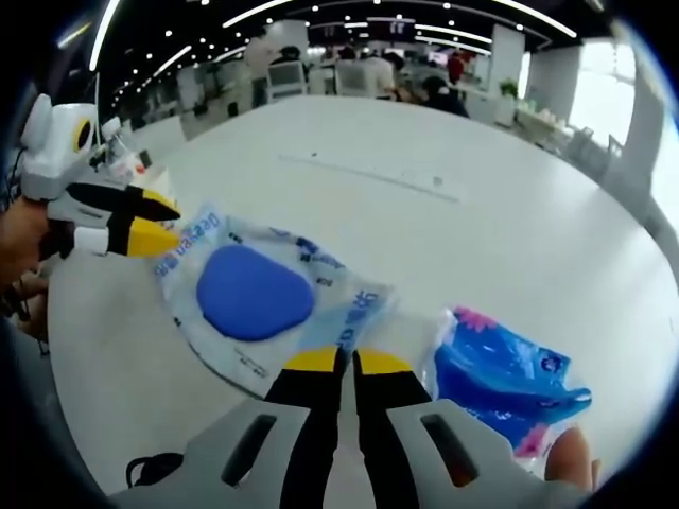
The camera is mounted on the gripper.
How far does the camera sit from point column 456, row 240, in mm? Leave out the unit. 209
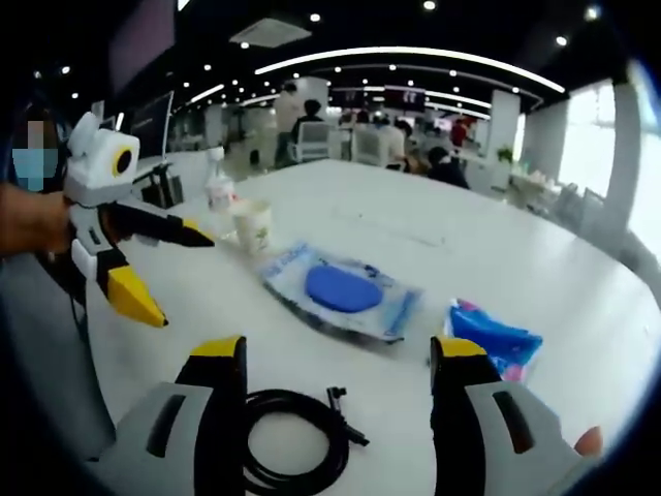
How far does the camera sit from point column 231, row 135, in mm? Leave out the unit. 4676
